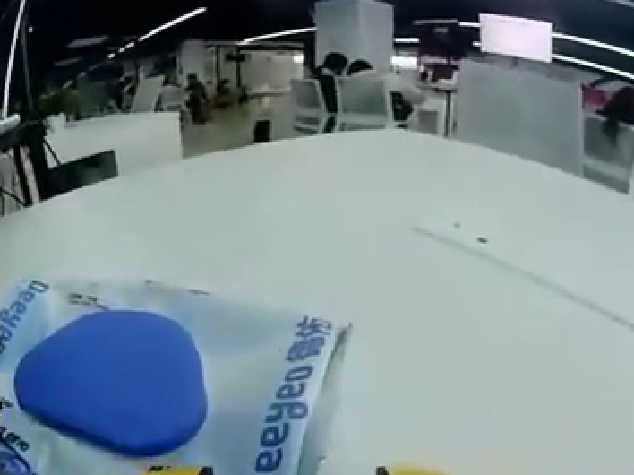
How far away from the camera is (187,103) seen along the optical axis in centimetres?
488.4

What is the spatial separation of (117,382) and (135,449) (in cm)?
3.5

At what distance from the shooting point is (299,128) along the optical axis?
11.571 ft

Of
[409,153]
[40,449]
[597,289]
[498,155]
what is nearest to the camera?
[40,449]

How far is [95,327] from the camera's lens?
0.168 meters

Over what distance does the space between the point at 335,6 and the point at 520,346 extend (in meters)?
5.653

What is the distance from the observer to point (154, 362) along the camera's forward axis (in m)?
0.149

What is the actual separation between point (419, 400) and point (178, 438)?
10.7 cm

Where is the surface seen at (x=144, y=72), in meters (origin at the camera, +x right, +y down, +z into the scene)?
(-2.431, -2.528, 4.813)

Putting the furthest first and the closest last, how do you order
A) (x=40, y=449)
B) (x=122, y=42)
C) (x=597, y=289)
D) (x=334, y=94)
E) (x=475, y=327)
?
(x=122, y=42), (x=334, y=94), (x=597, y=289), (x=475, y=327), (x=40, y=449)

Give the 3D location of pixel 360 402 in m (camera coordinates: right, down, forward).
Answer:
(0.021, 0.073, 0.158)

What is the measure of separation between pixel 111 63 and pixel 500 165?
5.676 metres

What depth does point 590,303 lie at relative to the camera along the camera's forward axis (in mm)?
235

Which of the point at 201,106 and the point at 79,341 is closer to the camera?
the point at 79,341

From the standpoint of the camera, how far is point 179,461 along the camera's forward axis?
0.368 feet

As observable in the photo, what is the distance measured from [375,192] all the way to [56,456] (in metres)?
0.404

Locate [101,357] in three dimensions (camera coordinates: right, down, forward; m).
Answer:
(-0.101, 0.053, 0.150)

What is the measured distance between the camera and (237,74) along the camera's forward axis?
4.960m

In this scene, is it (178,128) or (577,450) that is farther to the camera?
(178,128)

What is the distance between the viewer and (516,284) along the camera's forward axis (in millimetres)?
258

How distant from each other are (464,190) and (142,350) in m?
0.437

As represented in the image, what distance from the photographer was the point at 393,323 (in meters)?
0.213

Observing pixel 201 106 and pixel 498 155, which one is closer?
pixel 498 155
